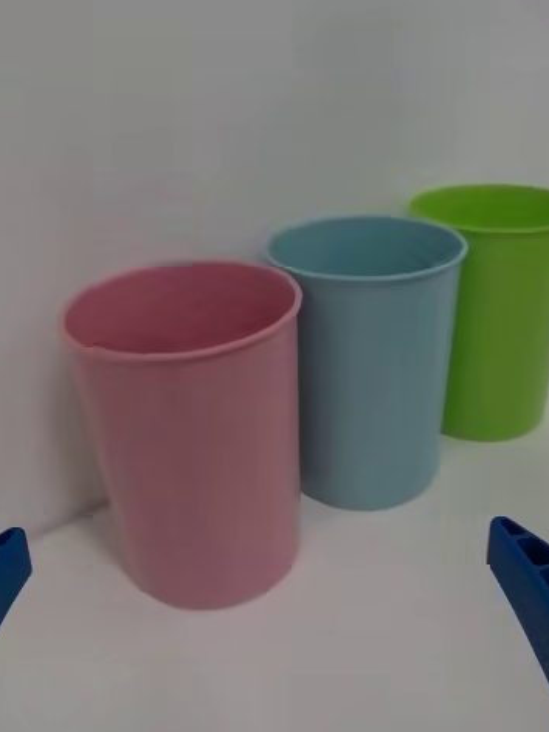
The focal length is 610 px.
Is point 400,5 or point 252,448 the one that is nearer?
point 252,448

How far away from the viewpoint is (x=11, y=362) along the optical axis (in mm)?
469

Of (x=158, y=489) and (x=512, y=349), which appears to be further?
(x=512, y=349)

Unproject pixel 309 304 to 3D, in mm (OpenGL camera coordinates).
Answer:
(26, 47, -465)

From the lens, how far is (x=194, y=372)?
0.356 m

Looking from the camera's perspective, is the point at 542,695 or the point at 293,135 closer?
the point at 542,695

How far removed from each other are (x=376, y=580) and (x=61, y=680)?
24.2 cm

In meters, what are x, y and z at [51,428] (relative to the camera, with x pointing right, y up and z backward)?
(-0.189, -0.053, -0.512)

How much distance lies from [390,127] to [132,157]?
0.263 m

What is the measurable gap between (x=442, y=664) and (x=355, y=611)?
0.232 feet

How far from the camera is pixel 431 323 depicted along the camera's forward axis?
472 millimetres

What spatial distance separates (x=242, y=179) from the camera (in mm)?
519

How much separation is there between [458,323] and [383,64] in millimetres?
246

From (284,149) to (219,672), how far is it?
419 mm

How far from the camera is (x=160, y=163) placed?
1.552 ft

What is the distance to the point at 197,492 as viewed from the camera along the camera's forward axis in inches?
15.98

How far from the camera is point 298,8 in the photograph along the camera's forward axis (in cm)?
48.7

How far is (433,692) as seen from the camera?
0.393m

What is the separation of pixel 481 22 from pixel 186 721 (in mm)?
660

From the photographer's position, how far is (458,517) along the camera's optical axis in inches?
21.00

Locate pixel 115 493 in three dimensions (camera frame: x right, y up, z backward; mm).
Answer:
(-114, -92, -434)
